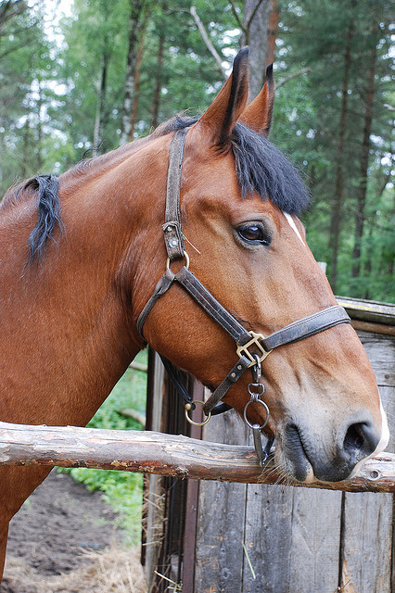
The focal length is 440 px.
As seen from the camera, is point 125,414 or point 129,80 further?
point 129,80

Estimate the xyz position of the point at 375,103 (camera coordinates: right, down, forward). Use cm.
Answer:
(576, -627, 1430)

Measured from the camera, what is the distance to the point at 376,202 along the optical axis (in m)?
12.2

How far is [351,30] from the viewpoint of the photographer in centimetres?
1455

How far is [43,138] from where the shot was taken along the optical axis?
24.7 metres

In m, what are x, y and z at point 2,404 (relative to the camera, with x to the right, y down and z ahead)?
(-0.83, 0.46, 1.88)

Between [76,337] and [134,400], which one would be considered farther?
[134,400]

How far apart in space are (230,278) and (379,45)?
16.6 meters

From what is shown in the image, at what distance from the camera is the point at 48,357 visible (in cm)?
191

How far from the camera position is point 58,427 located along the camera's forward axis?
1.52 m

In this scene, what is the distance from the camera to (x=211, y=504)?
2650 millimetres

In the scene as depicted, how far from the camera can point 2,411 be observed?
1.88 meters

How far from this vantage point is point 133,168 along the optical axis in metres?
2.00

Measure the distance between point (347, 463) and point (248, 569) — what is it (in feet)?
5.32

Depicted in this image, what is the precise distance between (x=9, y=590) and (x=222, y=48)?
14.7m

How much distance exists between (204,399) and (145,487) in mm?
2458

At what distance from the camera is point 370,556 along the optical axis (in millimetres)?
2639

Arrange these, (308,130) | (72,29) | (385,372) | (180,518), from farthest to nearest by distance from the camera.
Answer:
(72,29)
(308,130)
(180,518)
(385,372)

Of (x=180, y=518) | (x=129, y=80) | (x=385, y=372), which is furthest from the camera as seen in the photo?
(x=129, y=80)

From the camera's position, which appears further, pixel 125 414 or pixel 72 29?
pixel 72 29

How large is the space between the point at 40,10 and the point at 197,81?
462cm

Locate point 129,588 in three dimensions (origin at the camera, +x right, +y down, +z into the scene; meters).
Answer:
(-0.63, 2.72, 4.10)

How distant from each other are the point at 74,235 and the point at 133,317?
0.47 meters
